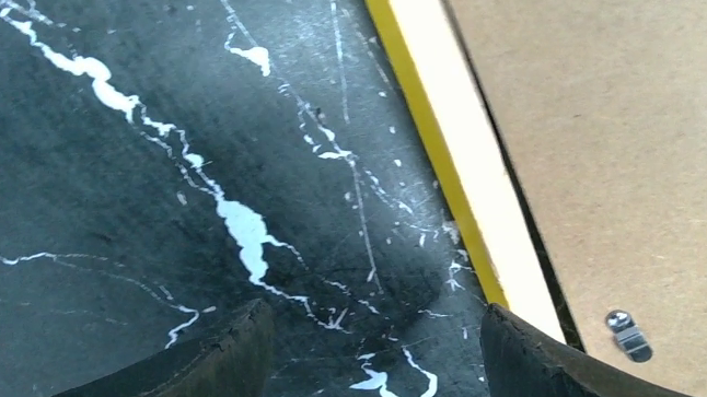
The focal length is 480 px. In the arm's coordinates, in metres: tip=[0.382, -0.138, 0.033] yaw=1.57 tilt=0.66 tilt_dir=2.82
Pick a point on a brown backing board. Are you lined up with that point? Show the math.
Brown backing board: pixel (669, 93)
Where the gripper would land if lowered vertically: (364, 294)
Gap right in the picture ≈ 0.098 m
Gap up in the picture ≈ 0.068 m
Picture right, in the arm's axes = (cos(yaw), sin(yaw)) = (cos(1.57), sin(1.57)) = (0.001, 1.000)
Picture up, in the arm's axes = (-sin(yaw), cos(yaw)) = (-1.000, 0.001)
Move = gap right × picture right + gap up × picture up = 0.098 × (0.001, 1.000) + 0.068 × (-1.000, 0.001) = (-0.068, 0.098) m
New position = tip + move = (0.382, -0.138) + (-0.068, 0.098) = (0.314, -0.040) m
Length of the move = √((-0.068)² + 0.098²) = 0.119 m
Lined up (within 0.02 m)? 0.119 ≥ 0.02, so no
